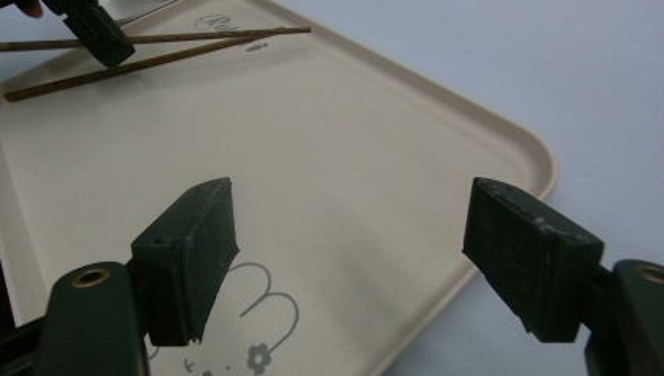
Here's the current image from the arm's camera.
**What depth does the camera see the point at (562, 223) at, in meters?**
roughly 0.07 m

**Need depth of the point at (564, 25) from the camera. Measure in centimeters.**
roughly 27 cm

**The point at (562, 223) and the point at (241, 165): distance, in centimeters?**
roughly 18 cm

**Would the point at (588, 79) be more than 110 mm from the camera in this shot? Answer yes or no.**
yes

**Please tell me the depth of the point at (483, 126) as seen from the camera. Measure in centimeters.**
roughly 21 cm

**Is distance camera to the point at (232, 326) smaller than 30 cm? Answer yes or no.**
yes

